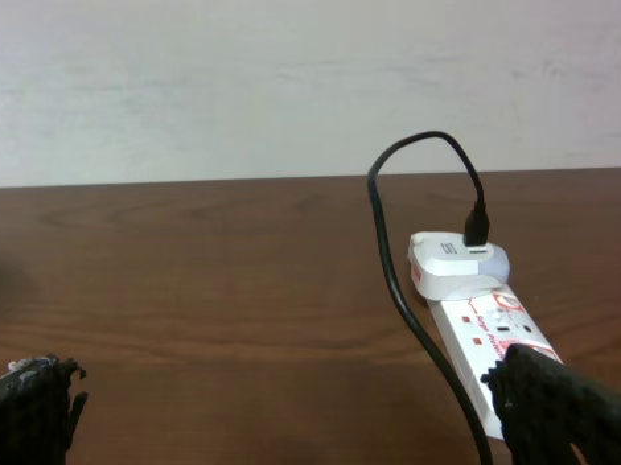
Input: What is the distance between the camera and the white adapter at (459, 272)?
Output: 33 centimetres
Input: Figure out whether the white adapter at (459, 272) lies left or right of the hand.
Output: right
